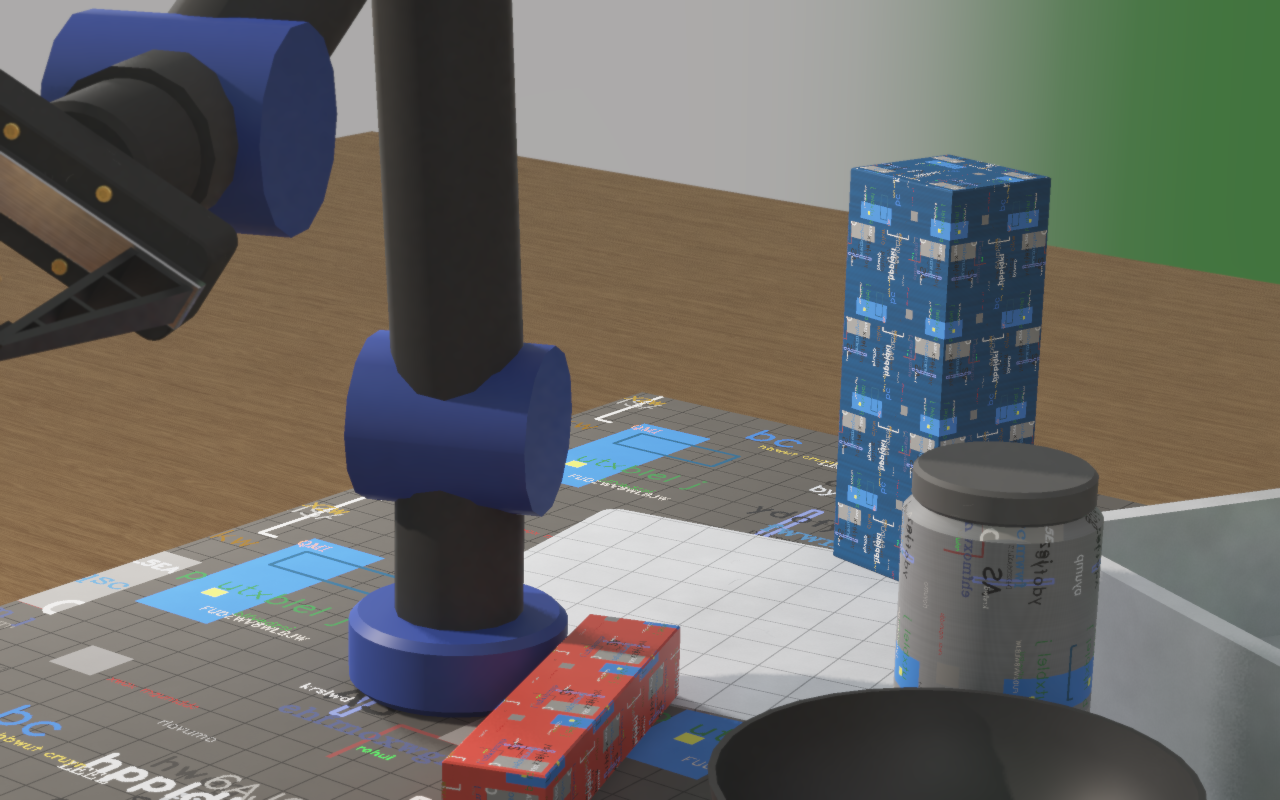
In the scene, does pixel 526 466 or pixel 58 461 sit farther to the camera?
pixel 58 461

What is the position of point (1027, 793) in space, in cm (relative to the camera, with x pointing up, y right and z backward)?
(-15.7, 15.5, -112.0)

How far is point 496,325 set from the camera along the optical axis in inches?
48.42

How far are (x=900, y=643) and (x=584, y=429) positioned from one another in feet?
1.832

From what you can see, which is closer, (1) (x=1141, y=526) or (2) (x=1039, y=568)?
(2) (x=1039, y=568)

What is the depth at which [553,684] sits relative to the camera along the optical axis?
1.211 metres

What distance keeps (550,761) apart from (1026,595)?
0.205 metres

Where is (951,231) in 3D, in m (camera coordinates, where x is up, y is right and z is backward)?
(0.083, 0.154, -1.387)

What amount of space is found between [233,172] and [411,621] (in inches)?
13.81

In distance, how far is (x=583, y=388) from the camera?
512.3cm

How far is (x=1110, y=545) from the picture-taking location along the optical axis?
1.324 metres

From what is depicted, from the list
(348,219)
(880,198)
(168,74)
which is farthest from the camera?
(348,219)

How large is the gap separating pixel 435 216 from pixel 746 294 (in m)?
4.677

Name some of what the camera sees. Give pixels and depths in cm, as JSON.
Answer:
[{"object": "box", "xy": [933, 331], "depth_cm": 140.7}]

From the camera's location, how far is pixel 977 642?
1.150 m

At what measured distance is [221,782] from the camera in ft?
3.902

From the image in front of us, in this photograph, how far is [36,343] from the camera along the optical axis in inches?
30.35

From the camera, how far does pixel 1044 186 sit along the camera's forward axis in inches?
56.01
